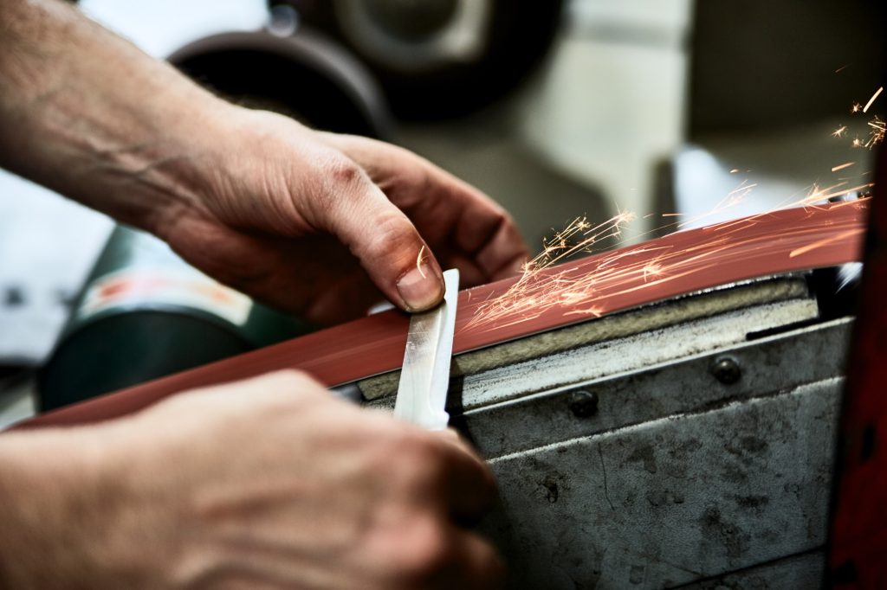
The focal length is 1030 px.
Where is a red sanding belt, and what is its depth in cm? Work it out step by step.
Location: (553, 311)
Endpoints: (26, 423), (864, 219)
Size in the image = sqrt((864 - 26)^2 + (423 - 219)^2) = 862 px
Physical size ≈ 40.0 cm
Distance = focal length * physical size / size in the image = 1030 * 40.0 / 862 = 47.8 cm
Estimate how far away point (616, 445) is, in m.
0.431
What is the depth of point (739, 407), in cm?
42.2
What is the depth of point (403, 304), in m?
0.527
